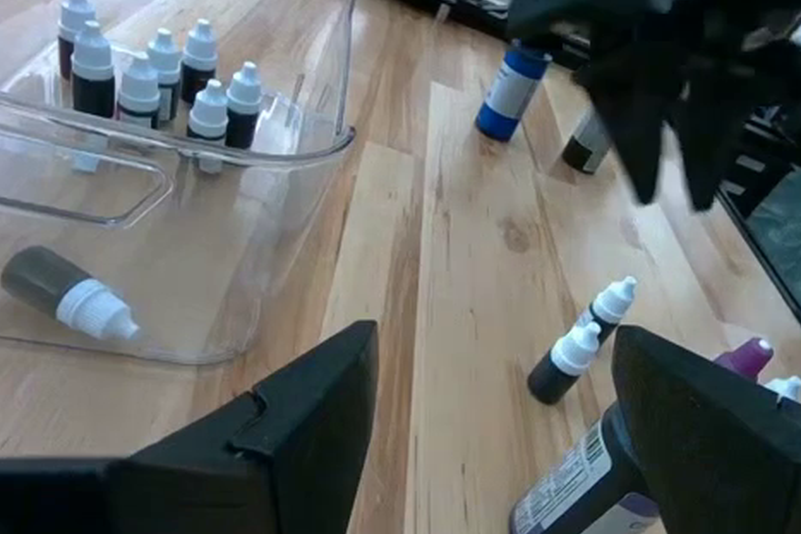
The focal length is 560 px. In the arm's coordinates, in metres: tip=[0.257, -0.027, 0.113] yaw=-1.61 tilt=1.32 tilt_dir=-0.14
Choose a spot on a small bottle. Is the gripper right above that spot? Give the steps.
Small bottle: at (43, 279)
Going straight down, the gripper lands: below the picture
Error right in the picture ≈ -0.130 m
Error up in the picture ≈ 0.072 m
Picture right, in the arm's axes = (cos(yaw), sin(yaw)) = (cos(-1.61), sin(-1.61)) = (-0.039, -0.999)
Picture up, in the arm's axes = (-sin(yaw), cos(yaw)) = (0.999, -0.039)
Move = error right × picture right + error up × picture up = -0.130 × (-0.039, -0.999) + 0.072 × (0.999, -0.039) = (0.077, 0.127) m
Target = tip + move = (0.257, -0.027) + (0.077, 0.127) = (0.334, 0.100) m
Length of the move = √(0.077² + 0.127²) = 0.149 m
Lined up (within 0.02 m)? 0.149 ≥ 0.02, so no
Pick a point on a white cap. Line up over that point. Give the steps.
White cap: at (93, 311)
Going straight down, the gripper lands: below the picture
Error right in the picture ≈ -0.111 m
Error up in the picture ≈ 0.066 m
Picture right, in the arm's axes = (cos(yaw), sin(yaw)) = (cos(-1.61), sin(-1.61)) = (-0.039, -0.999)
Picture up, in the arm's axes = (-sin(yaw), cos(yaw)) = (0.999, -0.039)
Move = error right × picture right + error up × picture up = -0.111 × (-0.039, -0.999) + 0.066 × (0.999, -0.039) = (0.070, 0.108) m
Target = tip + move = (0.257, -0.027) + (0.070, 0.108) = (0.327, 0.081) m
Length of the move = √(0.070² + 0.108²) = 0.129 m
Already lined up (within 0.02 m)? 0.129 ≥ 0.02, so no
